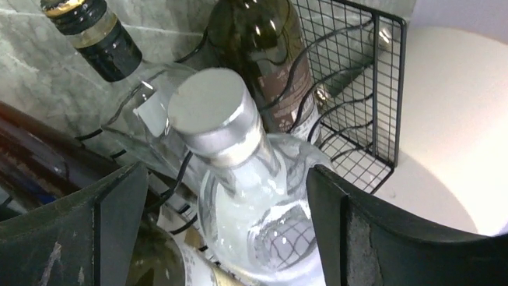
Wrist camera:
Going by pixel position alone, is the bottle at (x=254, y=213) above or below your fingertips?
below
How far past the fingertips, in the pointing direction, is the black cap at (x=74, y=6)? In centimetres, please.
6.7 cm
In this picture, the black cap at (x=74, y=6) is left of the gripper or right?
left
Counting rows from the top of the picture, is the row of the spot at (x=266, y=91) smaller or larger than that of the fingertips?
smaller
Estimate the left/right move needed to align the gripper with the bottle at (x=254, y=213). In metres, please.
0.014 m right
